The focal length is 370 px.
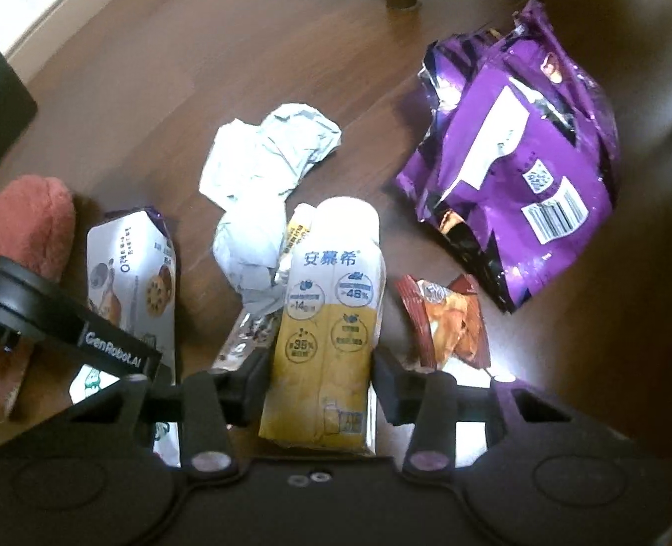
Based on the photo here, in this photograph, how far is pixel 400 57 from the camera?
0.258 m

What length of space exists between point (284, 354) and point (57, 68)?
52.3 centimetres

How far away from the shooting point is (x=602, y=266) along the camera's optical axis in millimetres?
210

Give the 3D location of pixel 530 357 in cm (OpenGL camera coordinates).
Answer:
(12.5, -5.5, -21.0)

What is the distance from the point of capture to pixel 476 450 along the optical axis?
0.603ft

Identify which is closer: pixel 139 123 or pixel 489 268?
pixel 489 268

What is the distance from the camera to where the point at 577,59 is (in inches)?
9.34

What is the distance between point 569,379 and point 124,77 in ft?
1.580

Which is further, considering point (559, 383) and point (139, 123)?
point (139, 123)

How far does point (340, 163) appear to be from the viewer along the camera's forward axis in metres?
0.250

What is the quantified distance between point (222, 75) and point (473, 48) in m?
0.212

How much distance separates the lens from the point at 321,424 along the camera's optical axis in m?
0.115

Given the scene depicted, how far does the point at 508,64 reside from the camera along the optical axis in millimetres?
165

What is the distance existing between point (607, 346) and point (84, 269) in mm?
418

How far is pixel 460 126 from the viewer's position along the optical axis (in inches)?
6.67

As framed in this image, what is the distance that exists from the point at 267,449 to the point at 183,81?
1.027 feet

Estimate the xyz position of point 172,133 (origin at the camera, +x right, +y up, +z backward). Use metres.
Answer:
(-0.139, 0.119, -0.278)

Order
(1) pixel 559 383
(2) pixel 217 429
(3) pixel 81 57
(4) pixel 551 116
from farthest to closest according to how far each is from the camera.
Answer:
(3) pixel 81 57
(1) pixel 559 383
(4) pixel 551 116
(2) pixel 217 429

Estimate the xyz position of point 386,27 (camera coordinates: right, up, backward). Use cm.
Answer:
(4.6, 21.1, -26.6)

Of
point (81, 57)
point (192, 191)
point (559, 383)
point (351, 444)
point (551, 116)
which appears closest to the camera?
point (351, 444)

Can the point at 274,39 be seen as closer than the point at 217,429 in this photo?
No

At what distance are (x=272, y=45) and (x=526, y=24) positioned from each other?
212 mm

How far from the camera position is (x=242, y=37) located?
28.6 cm
